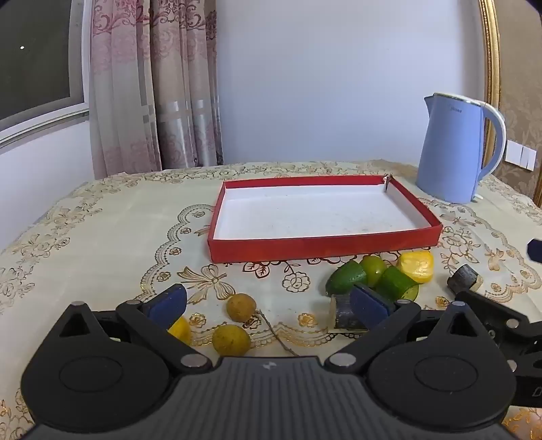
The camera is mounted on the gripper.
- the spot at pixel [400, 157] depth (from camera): 1.072 m.
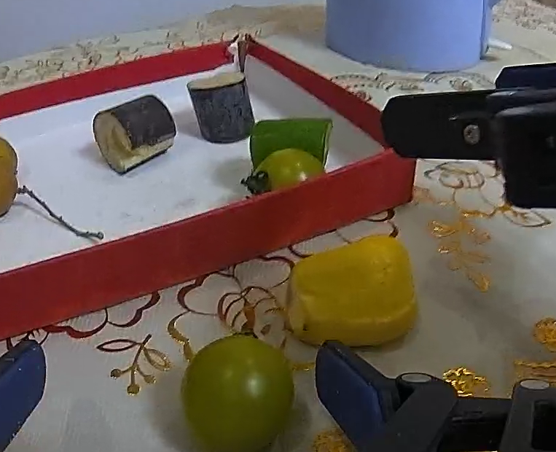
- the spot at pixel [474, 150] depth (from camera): 0.140 m.
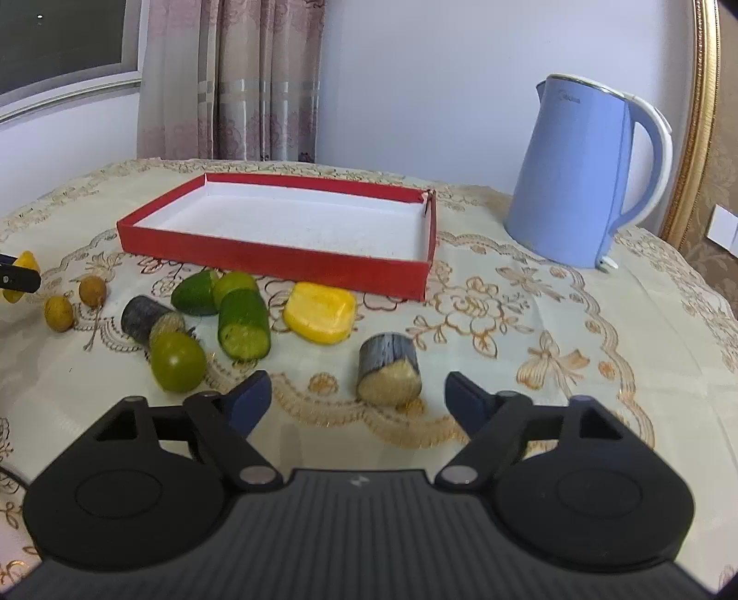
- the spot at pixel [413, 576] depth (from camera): 0.034 m.
